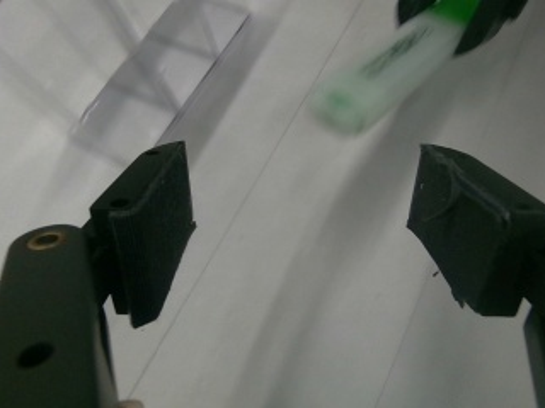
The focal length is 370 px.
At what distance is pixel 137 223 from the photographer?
0.253 feet

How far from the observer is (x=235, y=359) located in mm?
162

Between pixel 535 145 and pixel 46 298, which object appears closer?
pixel 46 298

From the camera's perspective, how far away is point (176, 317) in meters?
0.173

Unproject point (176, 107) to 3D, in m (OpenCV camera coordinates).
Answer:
(-0.056, -0.056, 0.215)

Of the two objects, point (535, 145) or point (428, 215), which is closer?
point (428, 215)

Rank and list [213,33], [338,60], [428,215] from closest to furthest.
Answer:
[428,215] → [338,60] → [213,33]

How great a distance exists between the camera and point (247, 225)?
183 mm

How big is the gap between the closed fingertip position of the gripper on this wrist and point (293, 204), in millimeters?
74

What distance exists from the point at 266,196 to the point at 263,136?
1.37 inches

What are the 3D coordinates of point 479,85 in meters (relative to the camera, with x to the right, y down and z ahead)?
(0.108, -0.062, 0.190)

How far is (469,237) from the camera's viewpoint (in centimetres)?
8.4

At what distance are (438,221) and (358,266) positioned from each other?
0.073 m

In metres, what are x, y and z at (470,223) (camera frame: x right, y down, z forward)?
(0.045, 0.004, 0.084)

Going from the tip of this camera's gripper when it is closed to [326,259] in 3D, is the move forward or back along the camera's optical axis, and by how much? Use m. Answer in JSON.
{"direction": "forward", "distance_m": 0.062}

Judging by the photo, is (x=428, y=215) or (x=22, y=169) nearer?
(x=428, y=215)

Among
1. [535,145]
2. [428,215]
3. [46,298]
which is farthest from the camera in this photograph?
[535,145]

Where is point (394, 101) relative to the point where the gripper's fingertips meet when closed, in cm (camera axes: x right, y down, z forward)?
(4.0, -3.4, 3.1)

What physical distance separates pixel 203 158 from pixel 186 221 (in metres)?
0.099

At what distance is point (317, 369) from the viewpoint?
15.3 centimetres

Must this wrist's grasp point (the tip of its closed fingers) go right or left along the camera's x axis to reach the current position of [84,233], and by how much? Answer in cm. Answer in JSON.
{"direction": "left", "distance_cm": 4.6}

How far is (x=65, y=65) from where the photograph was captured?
0.244 metres

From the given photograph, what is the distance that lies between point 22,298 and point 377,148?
162mm

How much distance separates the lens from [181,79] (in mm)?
222

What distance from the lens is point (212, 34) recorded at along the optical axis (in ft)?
0.759

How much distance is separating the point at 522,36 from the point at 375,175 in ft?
0.381

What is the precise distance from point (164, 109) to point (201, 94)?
24mm
